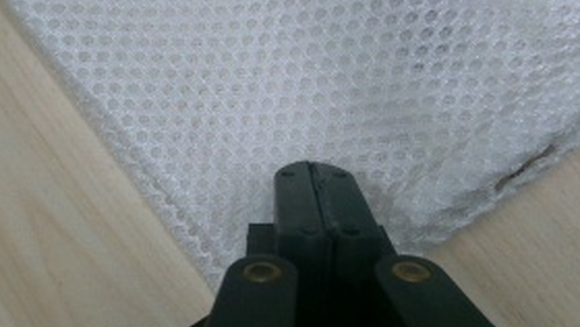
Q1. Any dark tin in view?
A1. No.

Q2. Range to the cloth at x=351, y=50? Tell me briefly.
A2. Maybe 10.1 cm.

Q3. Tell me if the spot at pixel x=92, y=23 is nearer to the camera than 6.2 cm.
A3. No.

